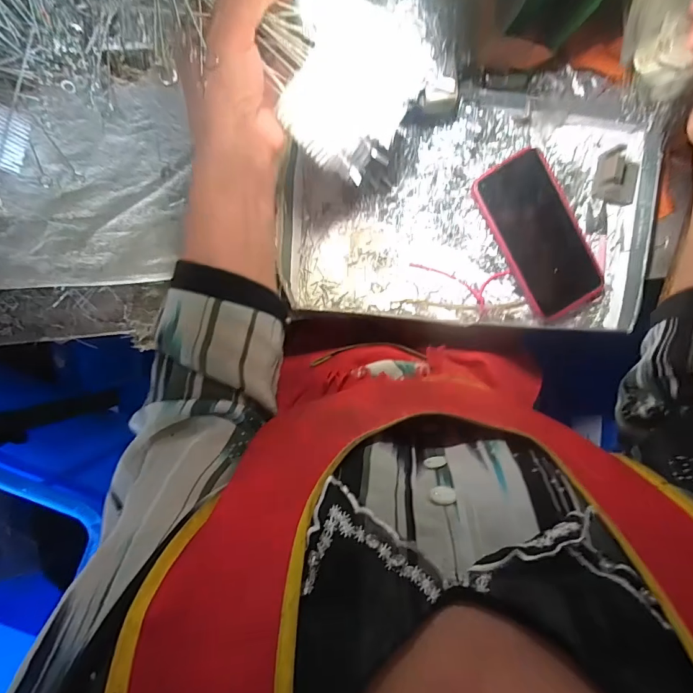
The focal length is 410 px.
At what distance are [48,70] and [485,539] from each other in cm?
51.7

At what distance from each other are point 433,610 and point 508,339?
0.442 meters

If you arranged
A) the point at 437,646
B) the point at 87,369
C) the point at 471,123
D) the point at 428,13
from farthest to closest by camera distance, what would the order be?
the point at 87,369, the point at 471,123, the point at 428,13, the point at 437,646

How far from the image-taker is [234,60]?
10.43 inches

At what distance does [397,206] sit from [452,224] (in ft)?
0.195

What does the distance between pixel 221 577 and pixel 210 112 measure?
10.15 inches

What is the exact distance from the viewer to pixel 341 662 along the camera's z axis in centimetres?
13.5

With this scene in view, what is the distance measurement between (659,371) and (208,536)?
1.116 ft

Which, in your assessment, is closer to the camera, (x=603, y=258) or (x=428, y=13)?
(x=428, y=13)

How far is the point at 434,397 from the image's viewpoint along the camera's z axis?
0.303 metres

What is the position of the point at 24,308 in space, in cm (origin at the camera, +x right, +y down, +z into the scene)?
(-31.8, -3.5, 42.6)

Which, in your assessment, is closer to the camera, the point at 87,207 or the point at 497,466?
the point at 497,466

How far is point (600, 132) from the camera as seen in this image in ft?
1.376

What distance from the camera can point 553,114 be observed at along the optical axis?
415 mm

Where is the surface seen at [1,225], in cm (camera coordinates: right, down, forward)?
(-32.7, -11.3, 41.6)

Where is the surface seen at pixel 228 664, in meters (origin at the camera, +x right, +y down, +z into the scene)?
(-0.041, 0.111, 0.136)

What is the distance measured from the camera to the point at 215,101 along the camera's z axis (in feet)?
0.864

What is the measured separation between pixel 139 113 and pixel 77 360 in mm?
399

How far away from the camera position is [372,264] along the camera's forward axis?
1.395 ft

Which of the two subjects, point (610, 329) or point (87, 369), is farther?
point (87, 369)

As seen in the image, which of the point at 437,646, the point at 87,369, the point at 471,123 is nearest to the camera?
the point at 437,646

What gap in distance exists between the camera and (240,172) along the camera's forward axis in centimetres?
27.7

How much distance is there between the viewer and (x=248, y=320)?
11.60 inches
